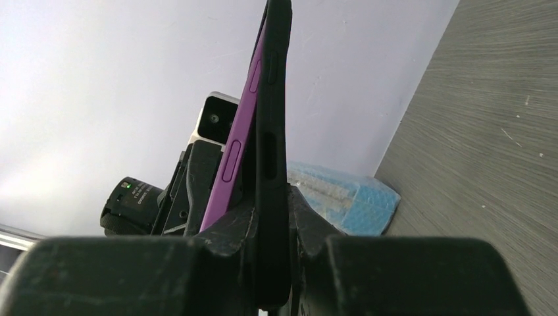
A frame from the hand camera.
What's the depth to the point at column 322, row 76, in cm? 60 centimetres.
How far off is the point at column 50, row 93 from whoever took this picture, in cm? 60 centimetres.
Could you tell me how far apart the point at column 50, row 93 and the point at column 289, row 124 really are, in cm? 51 centimetres.
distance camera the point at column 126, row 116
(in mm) 619 millimetres.
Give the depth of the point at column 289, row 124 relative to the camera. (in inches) 25 inches.
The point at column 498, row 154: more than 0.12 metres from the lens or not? Yep.
